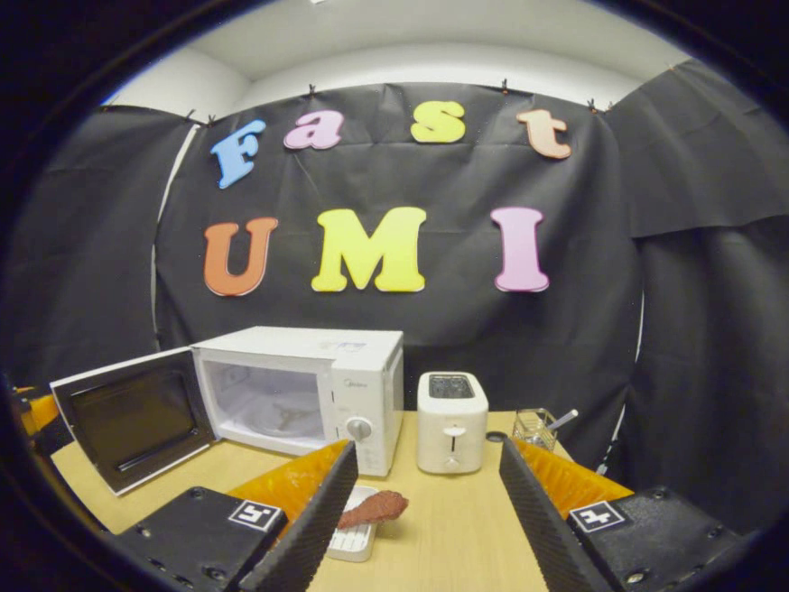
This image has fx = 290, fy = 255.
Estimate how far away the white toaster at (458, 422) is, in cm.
49.9
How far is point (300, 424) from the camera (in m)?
0.581
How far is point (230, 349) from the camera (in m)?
0.463
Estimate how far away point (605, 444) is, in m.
0.814
